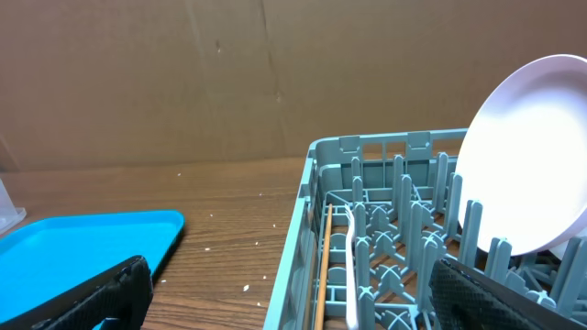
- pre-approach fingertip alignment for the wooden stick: 1 inch to the right and 6 inches down
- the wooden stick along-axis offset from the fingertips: 5 inches
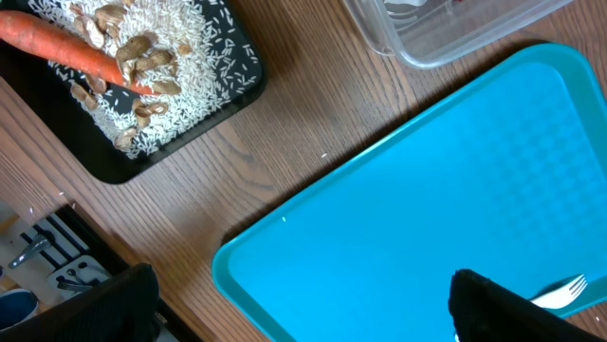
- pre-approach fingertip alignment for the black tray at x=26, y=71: 10 inches to the left and 1 inch up
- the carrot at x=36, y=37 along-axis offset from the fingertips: 8 inches
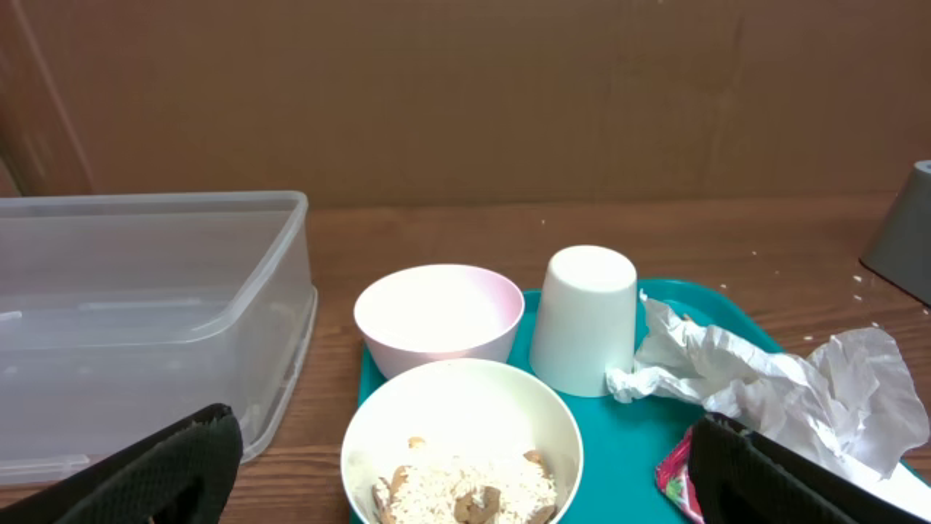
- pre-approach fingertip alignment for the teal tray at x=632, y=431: 4 inches to the right and 6 inches down
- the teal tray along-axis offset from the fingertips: 6 inches
